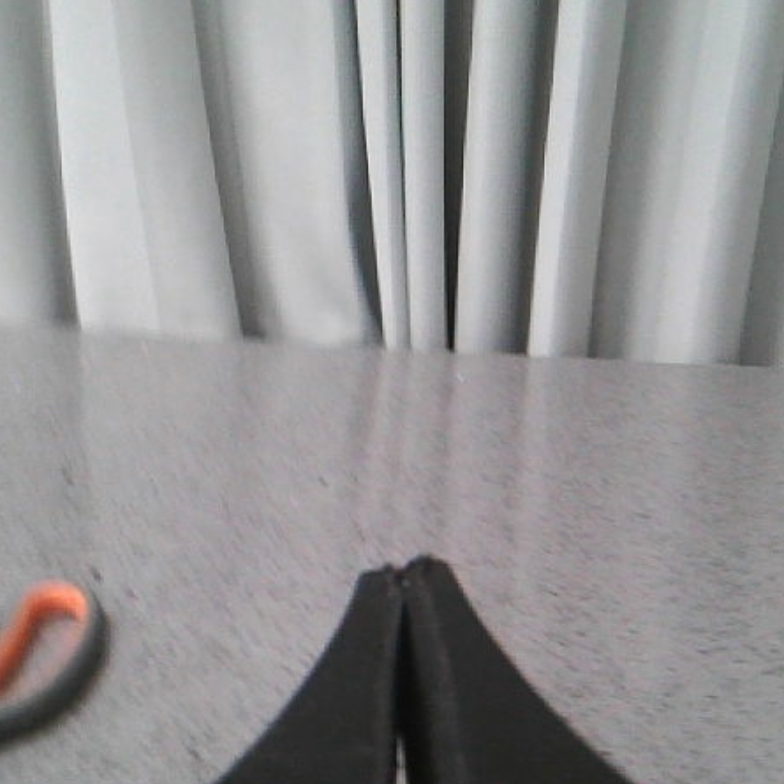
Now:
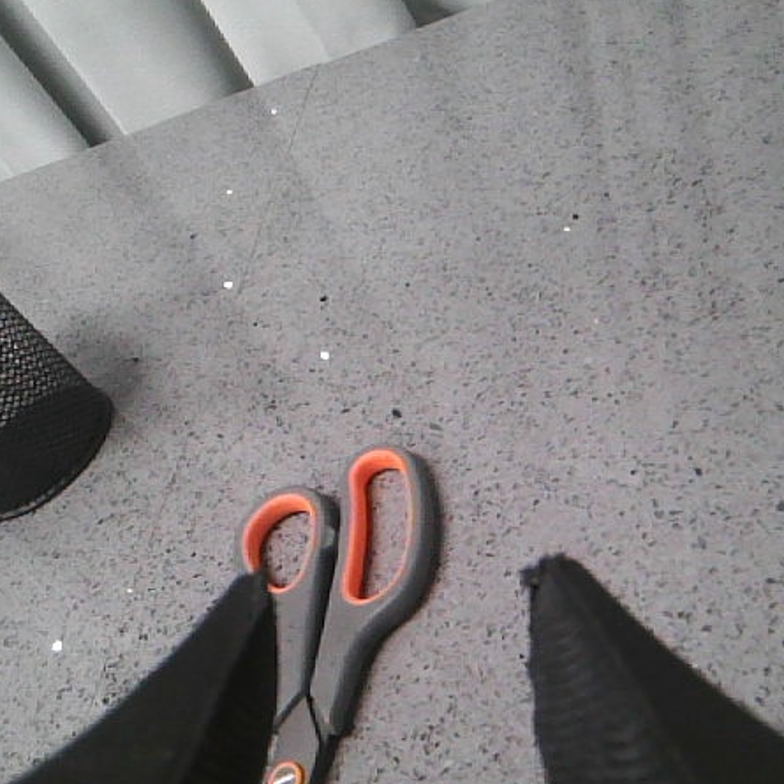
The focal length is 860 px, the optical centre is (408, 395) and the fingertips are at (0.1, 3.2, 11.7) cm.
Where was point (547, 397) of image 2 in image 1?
[248, 595]
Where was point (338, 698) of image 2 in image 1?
out of view
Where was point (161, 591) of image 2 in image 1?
out of view
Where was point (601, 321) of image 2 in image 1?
[319, 555]
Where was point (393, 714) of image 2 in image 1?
out of view
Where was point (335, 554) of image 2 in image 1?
out of view
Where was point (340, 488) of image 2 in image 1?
[7, 609]
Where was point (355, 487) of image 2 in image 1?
[22, 609]
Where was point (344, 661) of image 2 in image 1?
out of view
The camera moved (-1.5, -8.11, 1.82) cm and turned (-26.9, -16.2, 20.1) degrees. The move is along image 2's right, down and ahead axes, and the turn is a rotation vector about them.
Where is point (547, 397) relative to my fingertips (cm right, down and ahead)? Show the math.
Match in image 1: (248, 595)
Lens distortion: small
Corrected for the turn = (248, 595) rotated by (26.9, 16.2, -20.1) degrees = (499, 189)
Shift in y = 189 - 397 = -208 px
Pixels from centre = 189 - 395 = -206 px
Depth = (focal length * move down - pixels from centre * move ahead) / shift = (860 * (-8.11) - (-206) * 1.82) / (-208) = (-6974.6 - (-374.92)) / (-208) = -6599.68 / (-208) = 31.7 cm
Right of the camera = (x - centre x) * depth / focal length = (547 - 408) * 31.7 / 860 = 5.1 cm
Down from the camera = (y - centre y) * depth / focal length = (397 - 395) * 31.7 / 860 = 0.1 cm
Offset = (right, down, depth) - fingertips = (5.1, 0.1, 31.7) - (0.1, 3.2, 11.7) = (5.0, -3.1, 20.0) cm
Between the fingers? no
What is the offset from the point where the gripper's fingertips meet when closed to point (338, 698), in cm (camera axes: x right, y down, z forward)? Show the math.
Match in image 1: out of view, so can't triangulate
Depth ~ 26.0 cm
Right of the camera = (x - centre x) * depth / focal length = (338 - 408) * 26.0 / 860 = -2.1 cm
Down from the camera = (y - centre y) * depth / focal length = (698 - 395) * 26.0 / 860 = 9.2 cm
Offset = (right, down, depth) - fingertips = (-2.1, 9.2, 26.0) - (0.1, 3.2, 11.7) = (-2.2, 6.0, 14.3) cm
Between the fingers? no
